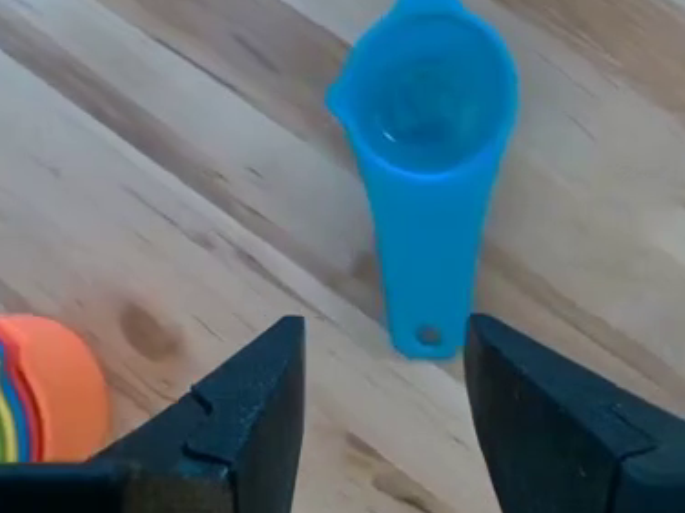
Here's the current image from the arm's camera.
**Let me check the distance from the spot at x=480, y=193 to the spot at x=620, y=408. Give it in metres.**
0.147

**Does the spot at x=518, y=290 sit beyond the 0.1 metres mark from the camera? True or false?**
True

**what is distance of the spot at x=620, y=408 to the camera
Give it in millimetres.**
71

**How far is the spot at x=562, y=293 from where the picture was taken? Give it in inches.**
9.2

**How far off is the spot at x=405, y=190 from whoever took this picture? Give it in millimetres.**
215

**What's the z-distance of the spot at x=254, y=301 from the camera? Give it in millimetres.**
254

